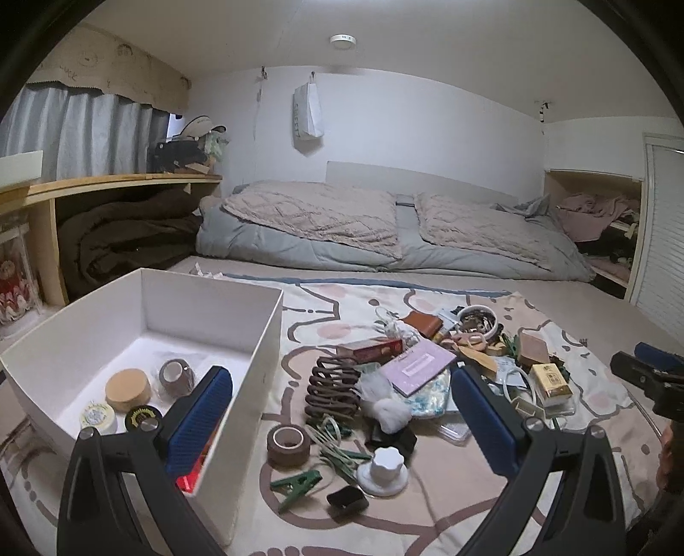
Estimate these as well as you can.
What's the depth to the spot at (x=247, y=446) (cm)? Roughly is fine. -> 21 centimeters
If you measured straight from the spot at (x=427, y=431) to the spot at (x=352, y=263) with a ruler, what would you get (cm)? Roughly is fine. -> 71 centimeters
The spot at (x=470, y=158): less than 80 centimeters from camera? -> no
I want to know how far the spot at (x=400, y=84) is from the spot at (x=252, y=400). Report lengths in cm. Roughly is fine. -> 153 centimeters
